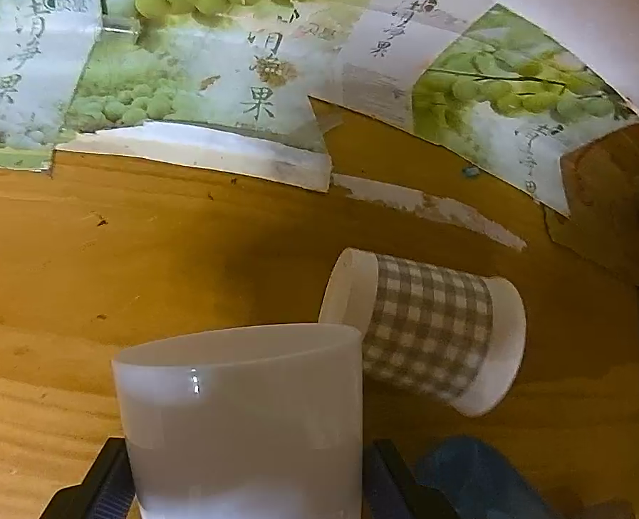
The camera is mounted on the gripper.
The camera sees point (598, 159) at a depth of 32 cm.
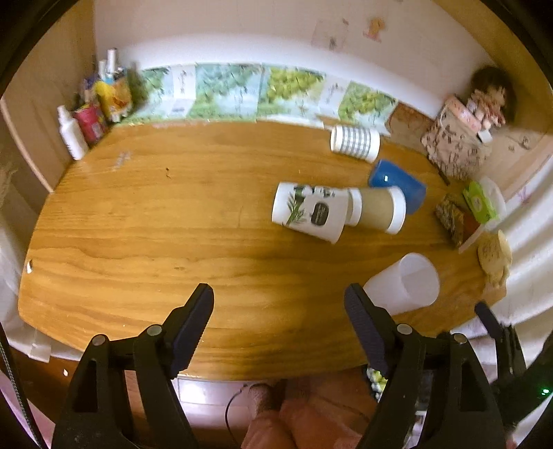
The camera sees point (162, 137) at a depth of 34 cm.
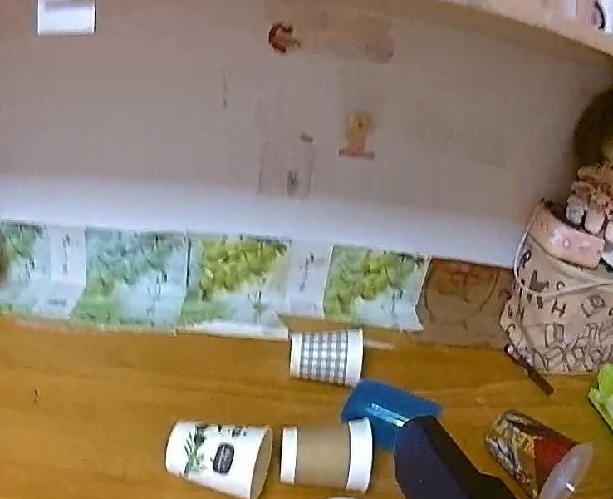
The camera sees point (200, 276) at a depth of 74 cm.
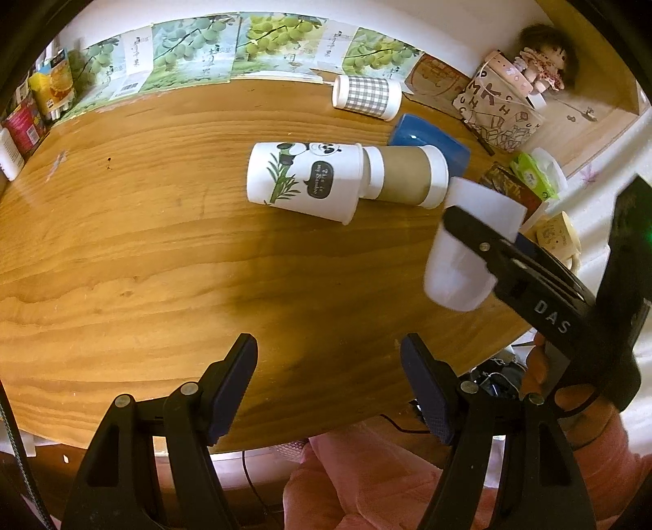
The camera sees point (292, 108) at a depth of 28 cm.
